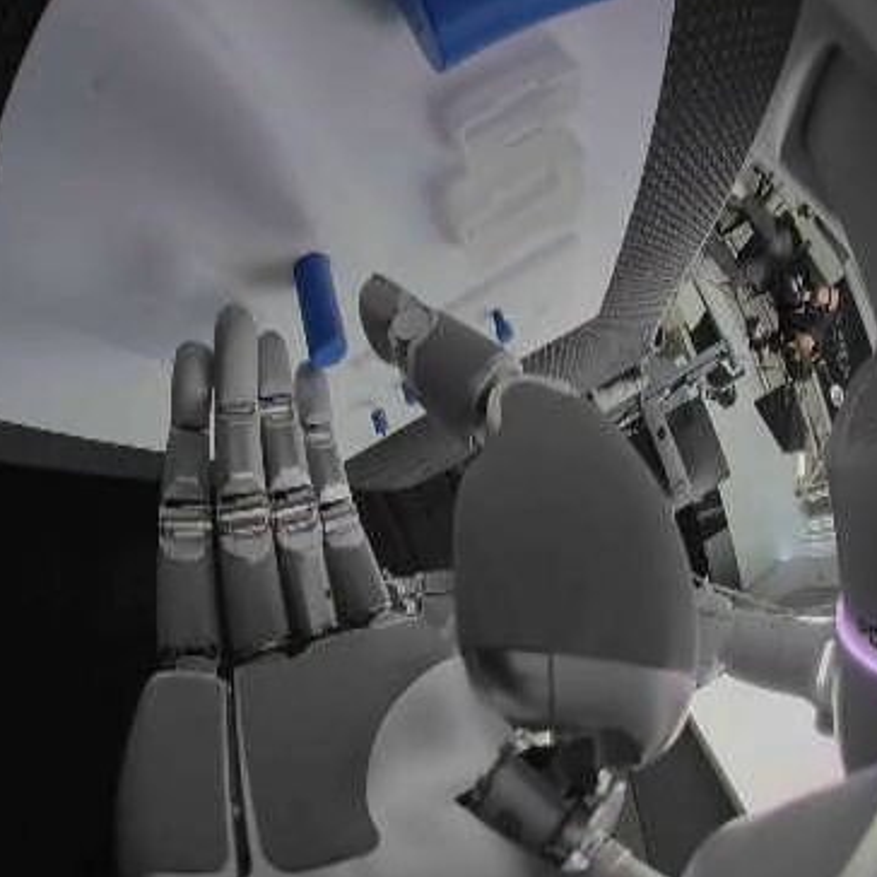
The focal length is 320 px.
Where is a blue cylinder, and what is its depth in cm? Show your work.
Position in the image: (321, 314)
Edge pixels: (310, 253), (330, 365)
Apparent size = √((330 − 310)² + (365 − 253)²) = 114 px
True size ≈ 4.3 cm
Depth = focal length × true size / apparent size = 320 × 4.3 / 114 = 12.1 cm
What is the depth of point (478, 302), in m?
0.217
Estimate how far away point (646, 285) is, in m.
0.295
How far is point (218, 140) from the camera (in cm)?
8.1
